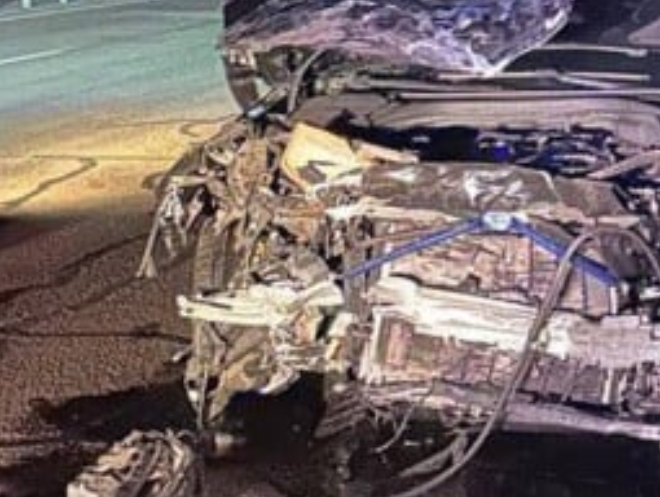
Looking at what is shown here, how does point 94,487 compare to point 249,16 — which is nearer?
point 94,487

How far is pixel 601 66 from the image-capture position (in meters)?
5.94

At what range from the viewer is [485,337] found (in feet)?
16.4

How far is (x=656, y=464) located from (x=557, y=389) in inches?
16.3

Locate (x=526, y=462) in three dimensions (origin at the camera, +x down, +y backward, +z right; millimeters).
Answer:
(689, -5196, 634)

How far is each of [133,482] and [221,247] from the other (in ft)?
3.79

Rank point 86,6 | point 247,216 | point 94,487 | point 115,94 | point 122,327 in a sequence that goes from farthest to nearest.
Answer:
point 86,6, point 115,94, point 122,327, point 247,216, point 94,487

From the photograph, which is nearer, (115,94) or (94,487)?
(94,487)

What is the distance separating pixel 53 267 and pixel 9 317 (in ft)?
2.91

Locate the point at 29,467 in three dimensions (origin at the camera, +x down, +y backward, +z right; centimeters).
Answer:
(71, -536, -97)

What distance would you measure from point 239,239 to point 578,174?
1188mm

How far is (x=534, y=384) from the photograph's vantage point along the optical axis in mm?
5116

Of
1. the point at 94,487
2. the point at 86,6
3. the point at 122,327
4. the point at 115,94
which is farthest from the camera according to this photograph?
the point at 86,6

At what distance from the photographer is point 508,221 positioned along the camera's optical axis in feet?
16.3

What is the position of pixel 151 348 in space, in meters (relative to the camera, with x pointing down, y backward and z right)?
(0.40, -6.65, -0.72)

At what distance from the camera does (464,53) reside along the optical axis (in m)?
5.60

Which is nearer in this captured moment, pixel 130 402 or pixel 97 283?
pixel 130 402

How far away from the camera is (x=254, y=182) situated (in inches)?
216

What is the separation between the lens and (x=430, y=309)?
5063 millimetres

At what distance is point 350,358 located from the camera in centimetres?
534

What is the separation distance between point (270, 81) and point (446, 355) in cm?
151

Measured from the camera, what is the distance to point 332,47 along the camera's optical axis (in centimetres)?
577

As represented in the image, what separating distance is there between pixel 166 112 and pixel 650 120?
8.60 metres
